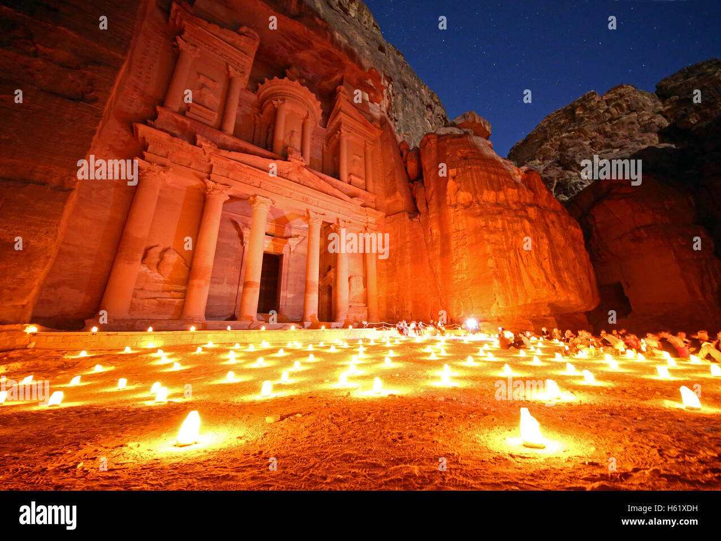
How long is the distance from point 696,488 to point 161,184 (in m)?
18.0

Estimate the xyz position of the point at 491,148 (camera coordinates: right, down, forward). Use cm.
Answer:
(908, -847, 1889)

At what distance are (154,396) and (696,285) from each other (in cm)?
2619

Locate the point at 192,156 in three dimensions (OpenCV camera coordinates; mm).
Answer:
(-9028, -6135, 14522)

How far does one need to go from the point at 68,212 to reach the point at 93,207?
3.82 metres

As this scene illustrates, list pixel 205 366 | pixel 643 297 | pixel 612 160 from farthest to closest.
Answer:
pixel 612 160, pixel 643 297, pixel 205 366

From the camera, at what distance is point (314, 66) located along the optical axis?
23.3 m

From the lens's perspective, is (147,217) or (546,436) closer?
(546,436)

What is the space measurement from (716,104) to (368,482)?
116ft

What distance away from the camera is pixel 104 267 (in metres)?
12.1

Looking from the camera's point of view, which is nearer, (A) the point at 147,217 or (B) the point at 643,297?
(A) the point at 147,217

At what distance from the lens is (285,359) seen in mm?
7097

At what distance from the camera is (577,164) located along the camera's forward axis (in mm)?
24600

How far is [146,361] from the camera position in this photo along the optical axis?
6.71m

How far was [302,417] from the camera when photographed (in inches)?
113

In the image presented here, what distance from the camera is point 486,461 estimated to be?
1.91 meters

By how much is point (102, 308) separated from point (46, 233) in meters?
4.95

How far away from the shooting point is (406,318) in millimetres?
18367

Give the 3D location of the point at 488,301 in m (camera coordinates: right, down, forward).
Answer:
(6.84, 1.67, 14.49)

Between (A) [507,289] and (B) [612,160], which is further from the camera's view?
(B) [612,160]

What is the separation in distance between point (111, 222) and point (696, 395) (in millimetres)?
18555

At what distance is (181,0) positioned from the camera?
54.4 ft

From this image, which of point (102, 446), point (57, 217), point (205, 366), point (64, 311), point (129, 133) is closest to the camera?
point (102, 446)
